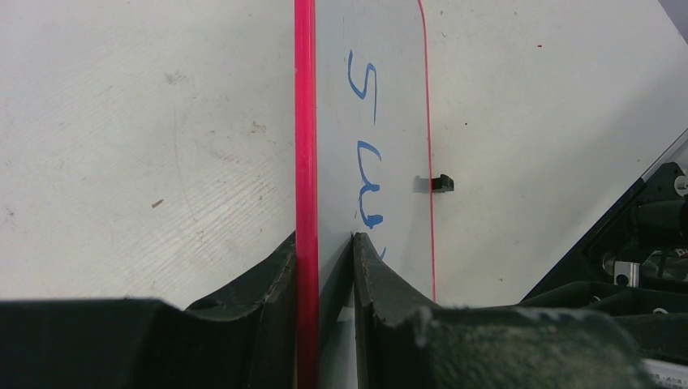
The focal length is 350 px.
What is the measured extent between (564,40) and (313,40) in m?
0.50

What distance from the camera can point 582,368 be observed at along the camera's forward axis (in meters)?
0.03

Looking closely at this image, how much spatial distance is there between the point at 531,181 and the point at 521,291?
0.14 metres

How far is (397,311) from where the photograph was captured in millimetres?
71

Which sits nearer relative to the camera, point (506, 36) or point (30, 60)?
point (30, 60)

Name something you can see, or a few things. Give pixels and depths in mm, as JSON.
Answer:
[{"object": "small black clip", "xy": [440, 183], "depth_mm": 407}]

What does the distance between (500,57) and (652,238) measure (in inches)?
11.88

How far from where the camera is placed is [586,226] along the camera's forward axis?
0.46 metres

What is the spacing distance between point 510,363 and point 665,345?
153 mm

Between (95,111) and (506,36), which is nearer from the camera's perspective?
(95,111)

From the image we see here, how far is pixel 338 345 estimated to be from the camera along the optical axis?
126 mm

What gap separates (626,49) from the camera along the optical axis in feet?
1.62

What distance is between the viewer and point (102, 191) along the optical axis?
33.9 cm

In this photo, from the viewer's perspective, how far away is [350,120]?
15.2 cm

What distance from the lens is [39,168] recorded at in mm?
330

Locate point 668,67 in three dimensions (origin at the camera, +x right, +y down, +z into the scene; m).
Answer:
(0.476, -0.191, 0.506)

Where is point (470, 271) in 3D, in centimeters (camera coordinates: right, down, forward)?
(15.3, 8.6, 41.6)

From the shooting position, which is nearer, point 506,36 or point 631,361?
point 631,361
